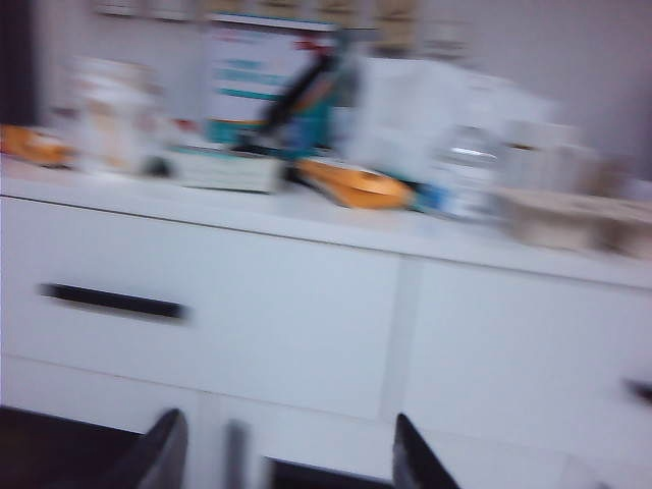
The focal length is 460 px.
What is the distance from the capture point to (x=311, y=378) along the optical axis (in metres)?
0.49

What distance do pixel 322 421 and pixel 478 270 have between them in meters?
0.23

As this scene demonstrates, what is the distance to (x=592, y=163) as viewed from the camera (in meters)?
0.58

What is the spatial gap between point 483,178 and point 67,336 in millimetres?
495

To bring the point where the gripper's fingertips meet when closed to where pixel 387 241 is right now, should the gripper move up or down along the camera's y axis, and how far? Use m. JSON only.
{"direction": "up", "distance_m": 0.038}

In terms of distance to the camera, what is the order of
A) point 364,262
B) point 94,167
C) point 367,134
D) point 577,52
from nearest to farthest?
point 364,262 → point 94,167 → point 367,134 → point 577,52

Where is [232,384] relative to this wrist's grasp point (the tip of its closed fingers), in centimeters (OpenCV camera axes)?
(-9.8, 11.6, 40.5)

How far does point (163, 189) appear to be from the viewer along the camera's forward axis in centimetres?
50.5

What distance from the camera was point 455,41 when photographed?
0.96 m

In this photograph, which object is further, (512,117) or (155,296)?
(512,117)

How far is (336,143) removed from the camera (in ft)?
2.52

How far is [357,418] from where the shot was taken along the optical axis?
49.4 centimetres

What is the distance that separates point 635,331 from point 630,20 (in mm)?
781

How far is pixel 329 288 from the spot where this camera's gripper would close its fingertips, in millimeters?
364

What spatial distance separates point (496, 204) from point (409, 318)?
0.577 ft

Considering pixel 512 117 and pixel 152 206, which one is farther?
pixel 512 117

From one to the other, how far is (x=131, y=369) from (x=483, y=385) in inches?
14.72

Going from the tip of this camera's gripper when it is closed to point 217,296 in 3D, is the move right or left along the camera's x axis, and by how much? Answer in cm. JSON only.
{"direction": "left", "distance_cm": 10.9}

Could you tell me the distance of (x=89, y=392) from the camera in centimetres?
52.6

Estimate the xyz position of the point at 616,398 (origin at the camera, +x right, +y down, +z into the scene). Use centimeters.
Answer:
(27.7, 15.1, 45.1)

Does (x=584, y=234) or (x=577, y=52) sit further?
(x=577, y=52)

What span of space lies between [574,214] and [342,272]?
228 millimetres

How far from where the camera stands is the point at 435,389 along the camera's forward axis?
47.3cm

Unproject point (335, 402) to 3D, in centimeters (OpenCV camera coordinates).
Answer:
(0.4, 16.9, 49.1)

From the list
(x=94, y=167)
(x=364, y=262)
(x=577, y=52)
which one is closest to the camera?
(x=364, y=262)

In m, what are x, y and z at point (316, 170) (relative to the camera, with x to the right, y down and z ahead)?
(-0.019, -0.087, 0.560)

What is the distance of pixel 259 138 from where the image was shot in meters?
0.72
